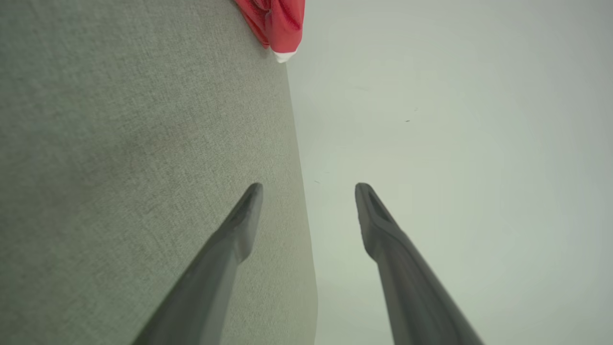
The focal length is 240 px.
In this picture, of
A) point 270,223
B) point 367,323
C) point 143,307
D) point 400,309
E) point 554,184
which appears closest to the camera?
point 400,309

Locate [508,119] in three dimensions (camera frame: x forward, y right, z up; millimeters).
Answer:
(514, 467, 106)

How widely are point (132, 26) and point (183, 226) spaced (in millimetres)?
110

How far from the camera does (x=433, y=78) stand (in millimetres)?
497

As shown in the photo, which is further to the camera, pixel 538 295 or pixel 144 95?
pixel 538 295

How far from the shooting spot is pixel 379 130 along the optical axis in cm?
57.2

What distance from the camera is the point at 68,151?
8.7cm

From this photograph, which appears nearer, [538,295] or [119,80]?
[119,80]

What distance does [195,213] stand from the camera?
0.150 m

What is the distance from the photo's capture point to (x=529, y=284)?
768 millimetres

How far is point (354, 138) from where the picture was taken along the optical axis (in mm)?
593

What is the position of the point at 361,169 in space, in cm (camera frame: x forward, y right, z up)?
(63.5, 15.7, -1.1)

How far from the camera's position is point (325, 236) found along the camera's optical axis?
2.579 feet

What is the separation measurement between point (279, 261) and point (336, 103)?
39.1cm

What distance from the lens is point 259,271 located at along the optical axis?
0.780 ft

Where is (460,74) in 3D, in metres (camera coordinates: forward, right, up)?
(0.484, 0.333, 0.196)

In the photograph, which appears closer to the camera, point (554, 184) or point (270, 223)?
point (270, 223)

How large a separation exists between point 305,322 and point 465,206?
1.734 feet

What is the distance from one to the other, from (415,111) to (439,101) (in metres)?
0.054

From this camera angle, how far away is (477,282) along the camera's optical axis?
79.4 centimetres

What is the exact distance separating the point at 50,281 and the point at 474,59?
650mm

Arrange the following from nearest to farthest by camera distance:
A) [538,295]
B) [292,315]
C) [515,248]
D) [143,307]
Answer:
[143,307], [292,315], [515,248], [538,295]

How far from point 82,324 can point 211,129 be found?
0.121 meters
